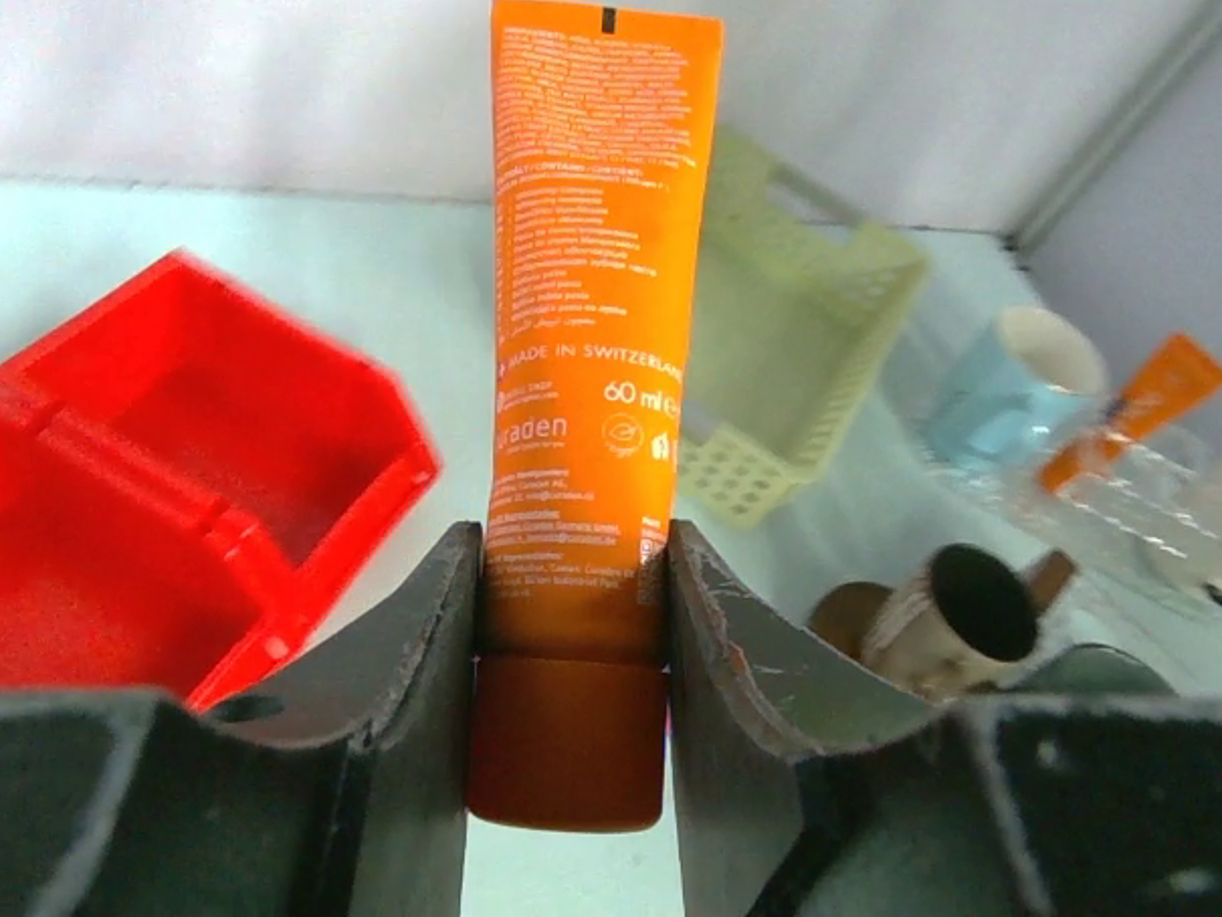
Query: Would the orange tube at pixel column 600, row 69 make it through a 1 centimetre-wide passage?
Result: nope
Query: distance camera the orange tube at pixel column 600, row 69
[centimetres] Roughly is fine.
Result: 16
